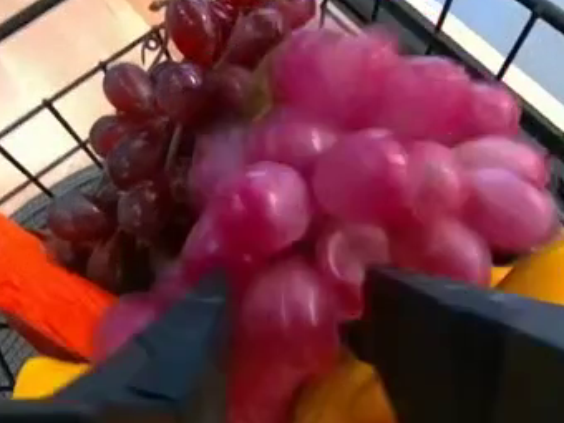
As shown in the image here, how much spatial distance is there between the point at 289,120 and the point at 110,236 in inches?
2.99

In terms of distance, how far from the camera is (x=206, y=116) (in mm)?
158

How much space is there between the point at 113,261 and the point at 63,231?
0.023 meters

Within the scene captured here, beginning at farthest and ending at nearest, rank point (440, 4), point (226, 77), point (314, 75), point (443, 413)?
point (440, 4) → point (226, 77) → point (314, 75) → point (443, 413)

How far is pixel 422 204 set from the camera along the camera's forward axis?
12.3 cm

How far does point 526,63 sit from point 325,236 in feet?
0.736

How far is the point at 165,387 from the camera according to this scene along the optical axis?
5.8 cm

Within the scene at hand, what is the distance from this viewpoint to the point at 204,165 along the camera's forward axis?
0.146 metres

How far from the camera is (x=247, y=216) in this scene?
115mm

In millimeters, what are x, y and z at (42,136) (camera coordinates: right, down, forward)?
(-142, -44, 309)

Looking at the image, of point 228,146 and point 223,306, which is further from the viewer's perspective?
point 228,146

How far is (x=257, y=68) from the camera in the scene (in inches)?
6.03

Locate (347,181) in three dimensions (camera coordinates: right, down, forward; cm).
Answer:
(1.4, -0.7, 11.9)

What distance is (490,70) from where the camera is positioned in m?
0.286

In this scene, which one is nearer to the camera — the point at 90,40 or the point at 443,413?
the point at 443,413

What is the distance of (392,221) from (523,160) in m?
0.039

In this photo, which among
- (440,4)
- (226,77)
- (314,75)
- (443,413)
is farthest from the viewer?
(440,4)

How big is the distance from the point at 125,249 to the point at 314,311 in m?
0.075

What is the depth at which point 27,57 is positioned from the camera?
332 millimetres

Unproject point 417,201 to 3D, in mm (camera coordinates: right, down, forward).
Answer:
(30, -2, 122)

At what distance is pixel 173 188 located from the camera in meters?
0.160

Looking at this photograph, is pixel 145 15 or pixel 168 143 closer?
pixel 168 143

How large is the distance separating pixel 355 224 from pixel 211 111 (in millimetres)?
60
